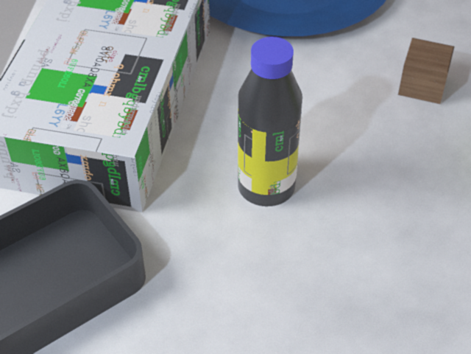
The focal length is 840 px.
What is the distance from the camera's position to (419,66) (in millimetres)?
736

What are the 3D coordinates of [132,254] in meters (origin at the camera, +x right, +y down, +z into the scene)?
(-0.078, 0.059, 0.635)

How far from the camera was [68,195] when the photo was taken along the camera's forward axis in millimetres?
657

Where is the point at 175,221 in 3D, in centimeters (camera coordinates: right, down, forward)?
(-4.8, 3.6, 67.0)

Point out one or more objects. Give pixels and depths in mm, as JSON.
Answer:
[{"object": "bottle", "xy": [268, 125], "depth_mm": 611}]

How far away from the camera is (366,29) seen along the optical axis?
0.83m

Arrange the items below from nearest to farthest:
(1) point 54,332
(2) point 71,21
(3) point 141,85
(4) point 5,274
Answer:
(1) point 54,332
(4) point 5,274
(3) point 141,85
(2) point 71,21

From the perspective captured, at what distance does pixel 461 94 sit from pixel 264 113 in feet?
0.82

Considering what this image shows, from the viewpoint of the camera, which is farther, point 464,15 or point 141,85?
point 464,15

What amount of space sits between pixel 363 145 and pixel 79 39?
0.854 ft

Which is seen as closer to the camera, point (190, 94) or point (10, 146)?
point (10, 146)

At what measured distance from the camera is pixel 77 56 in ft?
2.31

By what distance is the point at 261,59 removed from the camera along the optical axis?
583 mm

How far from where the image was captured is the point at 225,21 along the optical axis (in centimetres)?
81.7

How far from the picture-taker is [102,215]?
0.65 meters

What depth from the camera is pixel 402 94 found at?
0.76m

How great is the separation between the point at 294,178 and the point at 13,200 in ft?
0.75

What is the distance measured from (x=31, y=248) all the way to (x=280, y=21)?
0.34 meters
